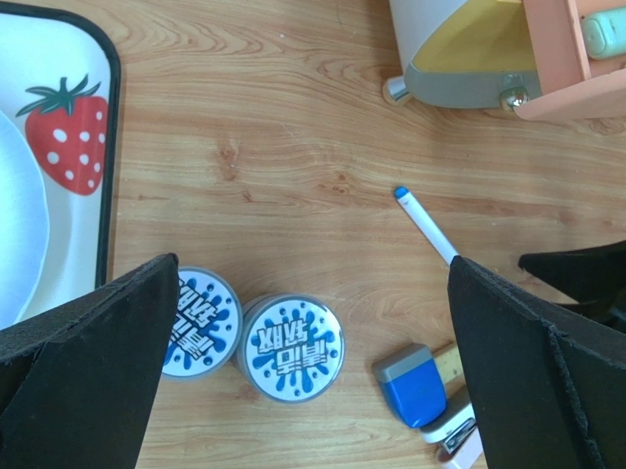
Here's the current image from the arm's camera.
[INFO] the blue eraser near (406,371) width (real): 4.5 cm.
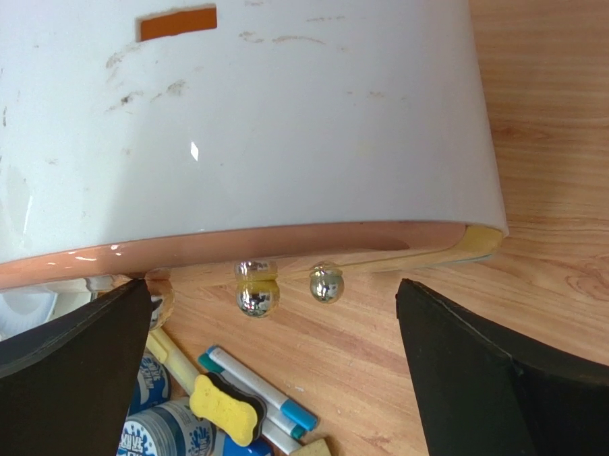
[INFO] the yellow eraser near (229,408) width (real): 3.6 cm.
